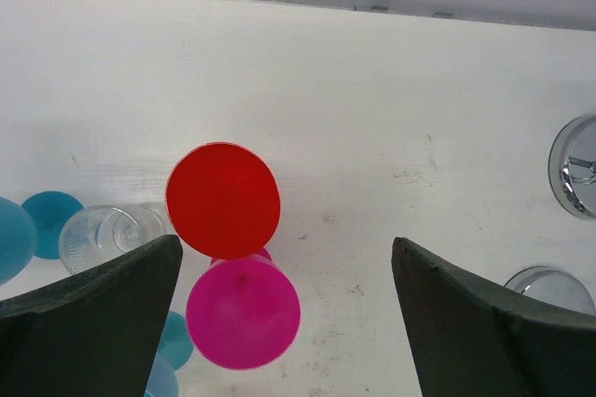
[request] The magenta cup near (242, 313): move left or right to align with the gripper?
[reply] right
[request] In the direction the gripper is pointing, would moving 0.04 m leave the fingertips short of the magenta cup near (242, 313)?
[reply] no
